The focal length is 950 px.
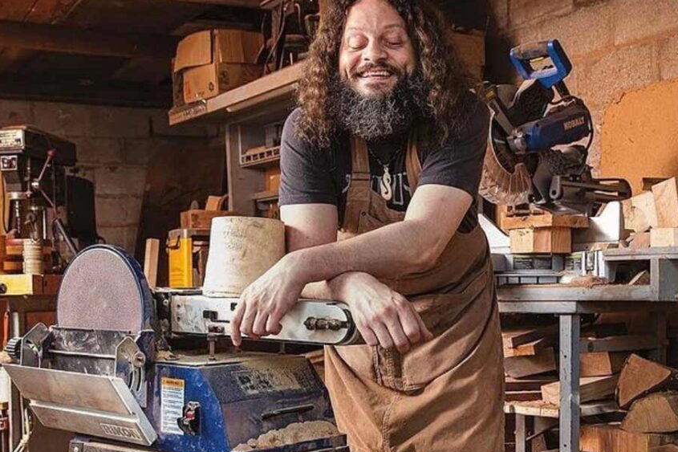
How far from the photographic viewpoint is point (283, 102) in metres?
4.32

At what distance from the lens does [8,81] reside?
6180mm

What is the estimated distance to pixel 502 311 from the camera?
108 inches

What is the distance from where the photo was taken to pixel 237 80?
4.53 metres

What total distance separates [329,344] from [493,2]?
2807 mm

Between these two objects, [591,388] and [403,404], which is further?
[591,388]

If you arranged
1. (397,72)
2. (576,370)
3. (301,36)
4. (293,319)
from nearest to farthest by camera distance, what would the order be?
(293,319)
(397,72)
(576,370)
(301,36)

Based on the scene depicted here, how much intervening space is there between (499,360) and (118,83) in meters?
4.93

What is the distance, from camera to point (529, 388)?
111 inches

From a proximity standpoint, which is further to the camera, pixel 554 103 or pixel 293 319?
pixel 554 103

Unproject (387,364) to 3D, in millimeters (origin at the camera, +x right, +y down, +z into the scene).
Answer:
(97, 280, 1924)

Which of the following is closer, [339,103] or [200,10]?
[339,103]

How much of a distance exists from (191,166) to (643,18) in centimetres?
347

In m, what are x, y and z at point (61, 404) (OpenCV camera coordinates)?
(-0.50, 0.32, 1.73)

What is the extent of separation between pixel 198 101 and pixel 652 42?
7.46 feet

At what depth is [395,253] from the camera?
64.4 inches

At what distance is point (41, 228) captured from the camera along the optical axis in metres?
3.59

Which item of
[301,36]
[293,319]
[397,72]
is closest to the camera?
[293,319]

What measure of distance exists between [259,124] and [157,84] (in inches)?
71.0

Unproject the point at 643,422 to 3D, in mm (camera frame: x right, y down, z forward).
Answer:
(821, 529, 2558)

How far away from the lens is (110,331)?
5.33 feet

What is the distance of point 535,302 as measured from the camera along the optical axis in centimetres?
253

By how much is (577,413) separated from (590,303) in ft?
0.93
